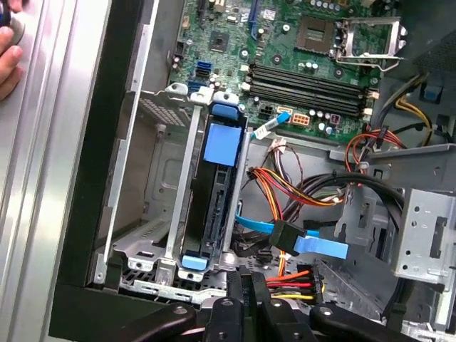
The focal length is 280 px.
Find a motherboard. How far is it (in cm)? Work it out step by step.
Pixel: (268, 51)
Edge pixels: (176, 46), (380, 74)
Size in the image = √((380 - 176)² + (74 - 46)²) = 206 px
Real size ≈ 24.3 cm
Distance = focal length · real size / size in the image = 280 · 24.3 / 206 = 33.0 cm
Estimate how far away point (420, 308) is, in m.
0.203
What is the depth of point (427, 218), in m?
0.188
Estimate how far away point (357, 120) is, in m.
0.332
